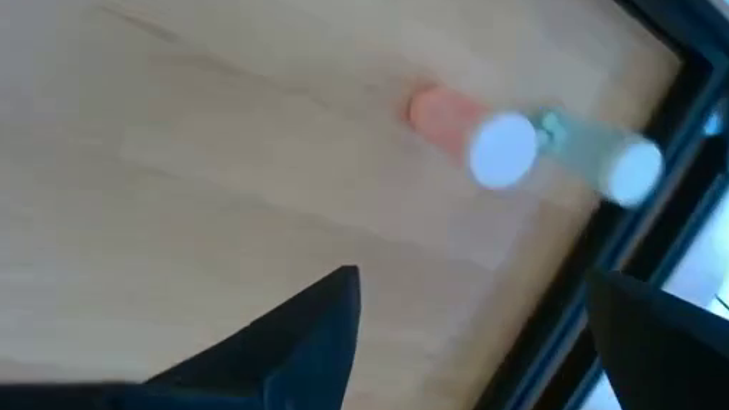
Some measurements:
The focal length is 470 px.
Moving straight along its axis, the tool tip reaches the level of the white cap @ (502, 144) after 2.5 inches.
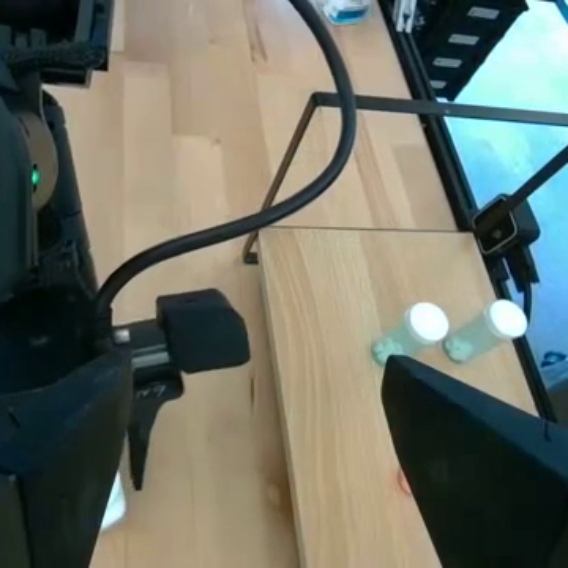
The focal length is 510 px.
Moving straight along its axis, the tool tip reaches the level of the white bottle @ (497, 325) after 8.2 inches.
